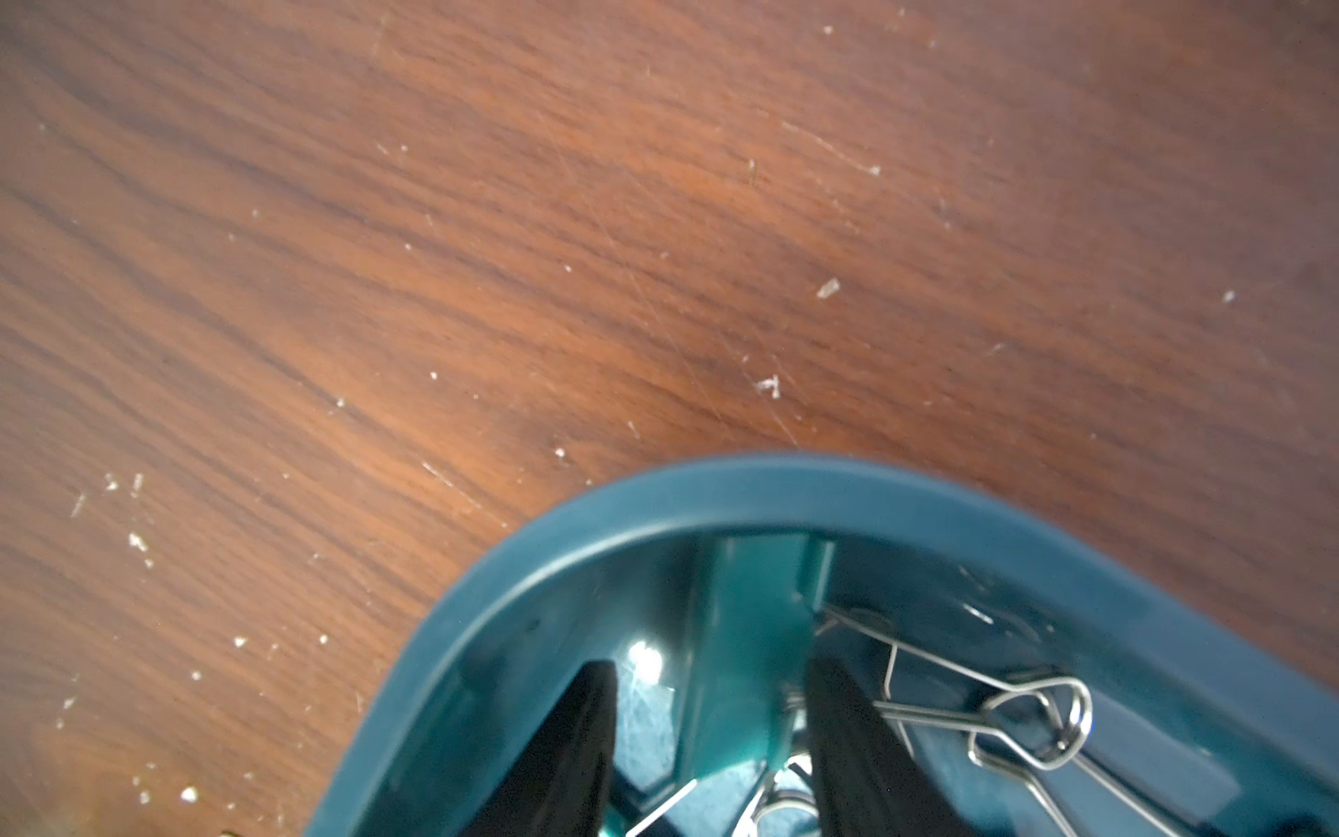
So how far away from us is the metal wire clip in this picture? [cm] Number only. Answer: 9.9
